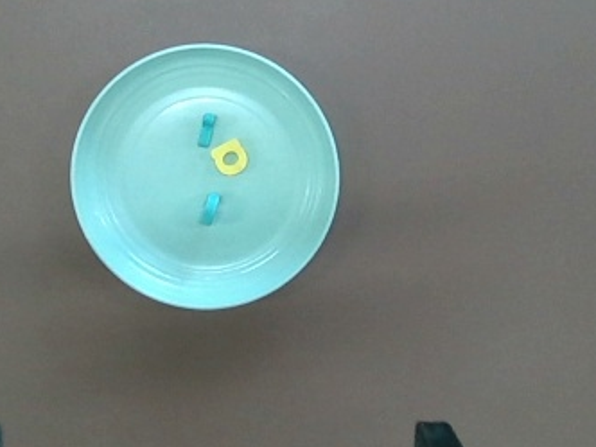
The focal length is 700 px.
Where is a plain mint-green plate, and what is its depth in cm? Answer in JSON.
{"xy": [144, 176], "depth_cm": 53.2}
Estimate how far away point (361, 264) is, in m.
0.552
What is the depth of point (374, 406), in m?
0.567
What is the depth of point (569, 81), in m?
0.540
